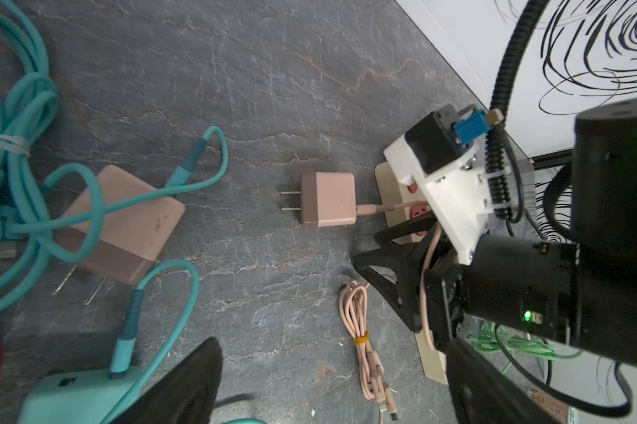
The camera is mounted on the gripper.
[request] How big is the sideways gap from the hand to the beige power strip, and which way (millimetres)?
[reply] The TCP must translate sideways to align with the beige power strip, by 65 mm right.
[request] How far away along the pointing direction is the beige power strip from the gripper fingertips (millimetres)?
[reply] In the gripper's forward direction, the gap from the tips to the beige power strip measures 182 mm.
